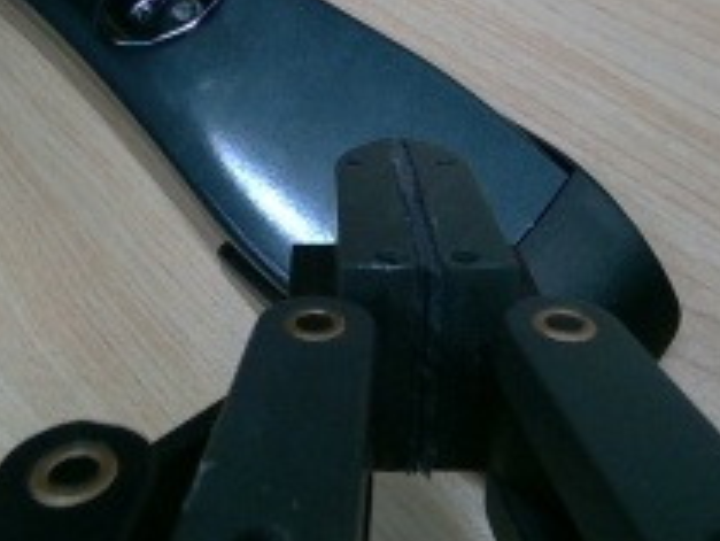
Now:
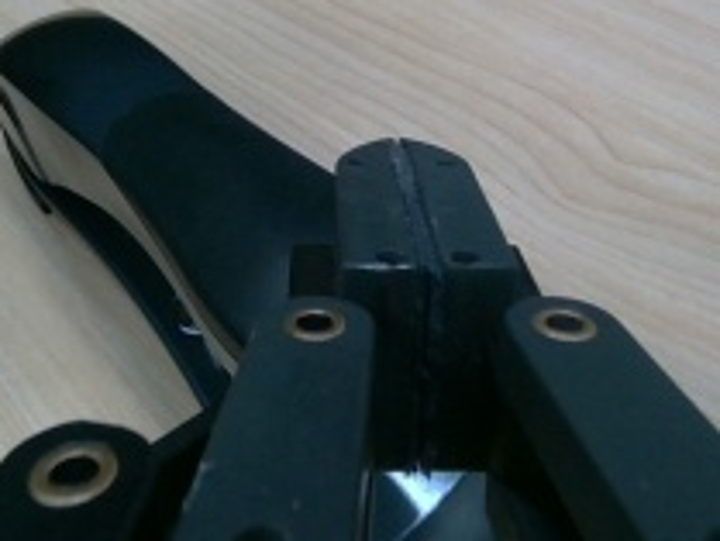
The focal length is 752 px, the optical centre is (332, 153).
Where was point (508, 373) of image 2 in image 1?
on the gripper
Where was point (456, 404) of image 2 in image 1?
on the gripper
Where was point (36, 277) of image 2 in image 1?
out of view
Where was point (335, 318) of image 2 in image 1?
on the gripper
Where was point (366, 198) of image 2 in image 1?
on the gripper
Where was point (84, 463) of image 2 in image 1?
on the gripper
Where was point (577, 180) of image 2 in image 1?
out of view
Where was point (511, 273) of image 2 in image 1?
on the gripper
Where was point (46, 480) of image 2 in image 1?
on the gripper
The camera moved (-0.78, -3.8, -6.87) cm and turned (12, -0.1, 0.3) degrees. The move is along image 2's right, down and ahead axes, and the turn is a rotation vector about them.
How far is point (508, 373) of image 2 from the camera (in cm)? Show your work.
Same point in image 1: it moves with the camera, so can't triangulate
Depth ≈ 6.6 cm
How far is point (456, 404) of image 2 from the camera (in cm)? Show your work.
Same point in image 1: it moves with the camera, so can't triangulate
Depth ≈ 7.5 cm
